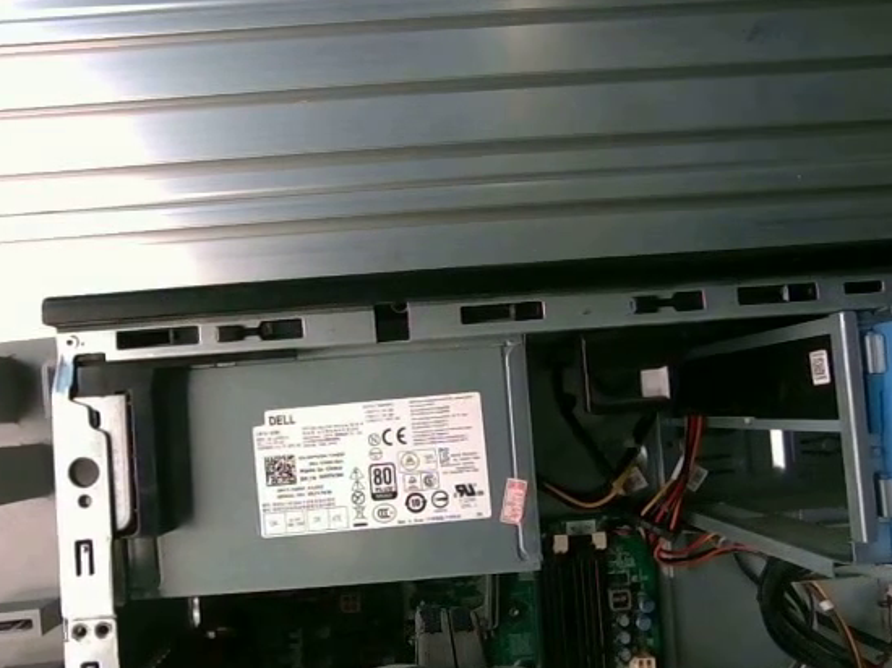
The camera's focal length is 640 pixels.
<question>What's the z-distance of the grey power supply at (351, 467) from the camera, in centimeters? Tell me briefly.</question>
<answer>From the viewpoint of this photo, the grey power supply at (351, 467) is 21.6 centimeters away.</answer>
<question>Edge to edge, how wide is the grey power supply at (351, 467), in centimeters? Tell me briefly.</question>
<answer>Side to side, the width of the grey power supply at (351, 467) is about 7.8 centimeters.</answer>
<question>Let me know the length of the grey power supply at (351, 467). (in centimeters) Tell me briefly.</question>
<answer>The actual length of the grey power supply at (351, 467) is close to 11.5 centimeters.</answer>
